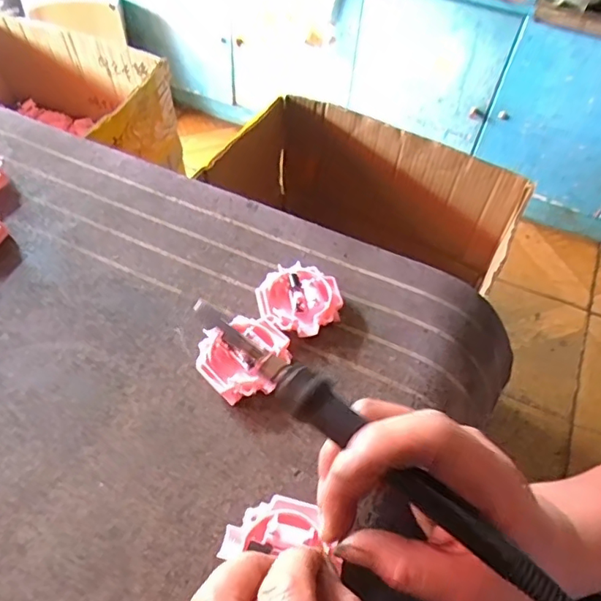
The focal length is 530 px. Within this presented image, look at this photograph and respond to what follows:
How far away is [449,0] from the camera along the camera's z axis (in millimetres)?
1057

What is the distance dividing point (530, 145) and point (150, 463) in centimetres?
121.3

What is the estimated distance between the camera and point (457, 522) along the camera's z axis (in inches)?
8.03

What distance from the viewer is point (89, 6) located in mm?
1372

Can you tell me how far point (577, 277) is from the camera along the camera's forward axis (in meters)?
1.276

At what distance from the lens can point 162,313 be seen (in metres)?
0.344

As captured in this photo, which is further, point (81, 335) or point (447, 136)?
point (447, 136)

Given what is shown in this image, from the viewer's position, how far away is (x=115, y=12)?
134.1 cm

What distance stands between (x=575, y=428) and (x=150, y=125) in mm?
964

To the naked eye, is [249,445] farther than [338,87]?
No

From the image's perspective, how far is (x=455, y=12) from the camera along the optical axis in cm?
107.8

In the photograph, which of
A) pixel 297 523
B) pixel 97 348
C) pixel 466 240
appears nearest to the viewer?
pixel 297 523

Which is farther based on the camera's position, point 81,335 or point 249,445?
point 81,335

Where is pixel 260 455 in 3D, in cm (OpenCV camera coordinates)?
(-2.2, 8.5, 28.8)

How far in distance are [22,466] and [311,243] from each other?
0.752ft

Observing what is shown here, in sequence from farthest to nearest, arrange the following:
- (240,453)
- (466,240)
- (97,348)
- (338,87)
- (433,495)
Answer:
(338,87), (466,240), (97,348), (240,453), (433,495)

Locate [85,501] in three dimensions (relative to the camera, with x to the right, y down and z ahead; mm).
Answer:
(-110, 103, 269)

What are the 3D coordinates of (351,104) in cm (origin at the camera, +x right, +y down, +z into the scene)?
(13.0, -50.2, 135.0)

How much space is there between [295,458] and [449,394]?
4.14 inches

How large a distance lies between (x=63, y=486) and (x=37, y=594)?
4.9 cm

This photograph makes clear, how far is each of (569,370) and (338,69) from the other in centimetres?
86.8

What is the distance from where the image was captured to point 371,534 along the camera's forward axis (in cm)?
22.4

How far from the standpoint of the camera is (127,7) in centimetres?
143.1
